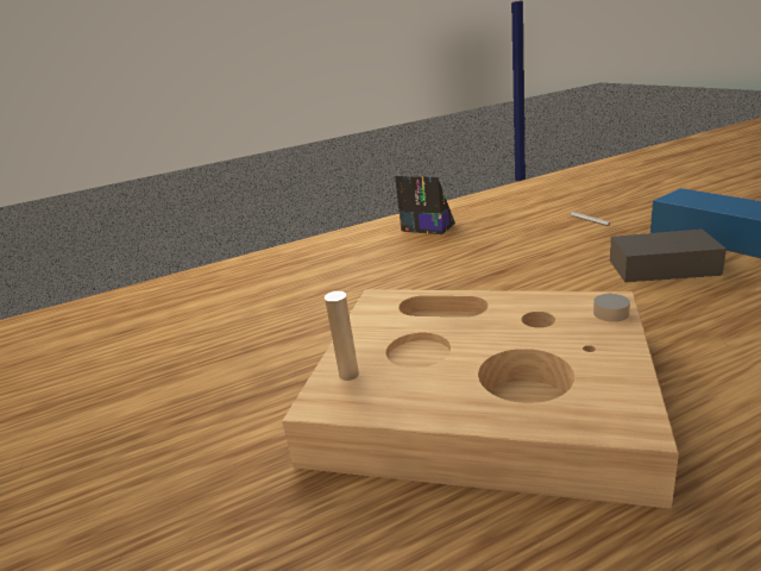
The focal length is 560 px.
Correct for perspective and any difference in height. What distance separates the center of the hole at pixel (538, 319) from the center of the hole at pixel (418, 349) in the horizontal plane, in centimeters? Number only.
8.0
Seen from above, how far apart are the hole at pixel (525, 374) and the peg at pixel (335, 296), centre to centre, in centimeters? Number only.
9.9
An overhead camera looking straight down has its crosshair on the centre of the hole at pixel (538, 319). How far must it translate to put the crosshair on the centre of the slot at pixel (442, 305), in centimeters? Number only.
6.6
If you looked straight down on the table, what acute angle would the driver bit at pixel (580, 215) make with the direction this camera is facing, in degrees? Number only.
27
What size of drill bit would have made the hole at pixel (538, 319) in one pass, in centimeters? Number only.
2.1
